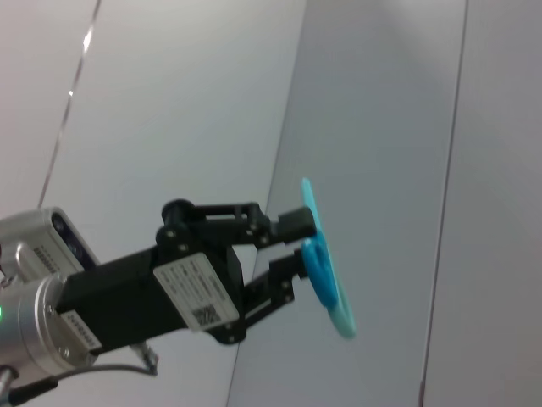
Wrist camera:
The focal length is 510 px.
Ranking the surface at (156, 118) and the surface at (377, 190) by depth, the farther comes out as the surface at (156, 118).
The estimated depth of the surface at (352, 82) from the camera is 823 millimeters.
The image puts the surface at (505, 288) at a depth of 517 millimeters.
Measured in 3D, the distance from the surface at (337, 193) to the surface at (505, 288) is 310 millimeters.
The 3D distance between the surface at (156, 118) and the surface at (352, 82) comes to 321 millimeters.
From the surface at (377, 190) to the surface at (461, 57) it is 198 millimeters.
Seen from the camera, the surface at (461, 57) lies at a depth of 645 millimeters.
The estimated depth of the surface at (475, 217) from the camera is 566 millimeters.
